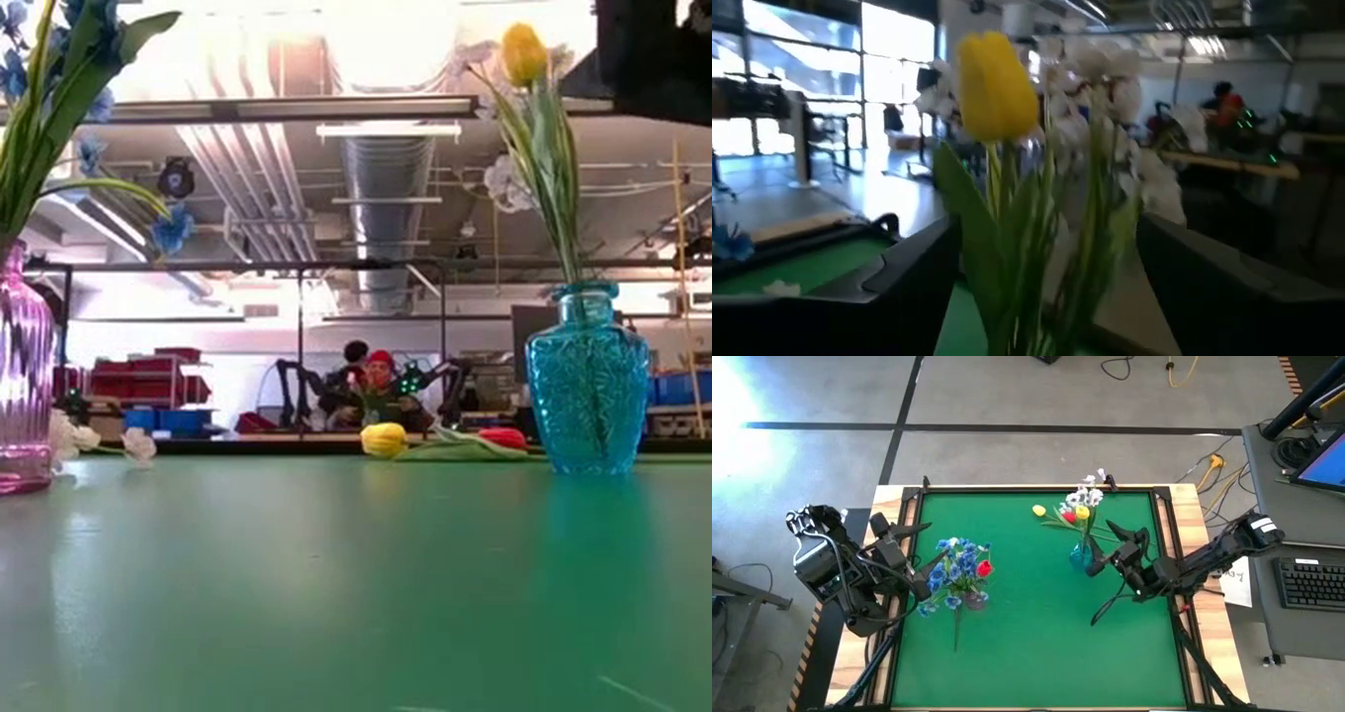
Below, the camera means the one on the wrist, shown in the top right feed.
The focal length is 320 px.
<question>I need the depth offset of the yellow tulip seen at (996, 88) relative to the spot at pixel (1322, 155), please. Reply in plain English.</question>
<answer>Estimated -7.7 ft.</answer>
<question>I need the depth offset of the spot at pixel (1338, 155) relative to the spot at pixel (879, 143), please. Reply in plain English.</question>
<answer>Estimated -8.5 ft.</answer>
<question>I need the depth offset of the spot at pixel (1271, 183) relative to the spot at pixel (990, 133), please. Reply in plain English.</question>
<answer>Estimated 7.9 ft.</answer>
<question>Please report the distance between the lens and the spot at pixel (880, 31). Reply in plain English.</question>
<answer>Around 15.6 ft.</answer>
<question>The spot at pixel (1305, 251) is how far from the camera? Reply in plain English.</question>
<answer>Approximately 8.6 ft.</answer>
